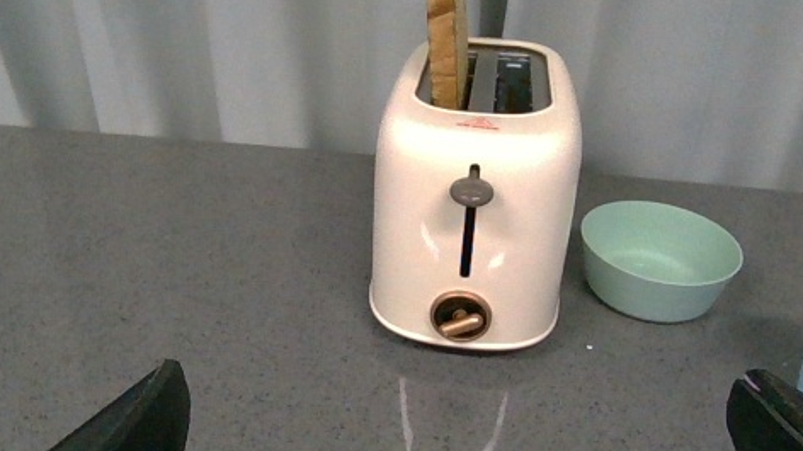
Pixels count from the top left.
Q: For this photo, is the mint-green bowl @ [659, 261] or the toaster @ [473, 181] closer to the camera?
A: The toaster.
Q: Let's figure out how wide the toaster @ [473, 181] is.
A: 120 mm.
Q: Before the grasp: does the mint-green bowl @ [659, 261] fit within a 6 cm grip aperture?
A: No.
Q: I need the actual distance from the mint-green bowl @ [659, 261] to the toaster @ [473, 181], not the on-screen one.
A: 270 mm.
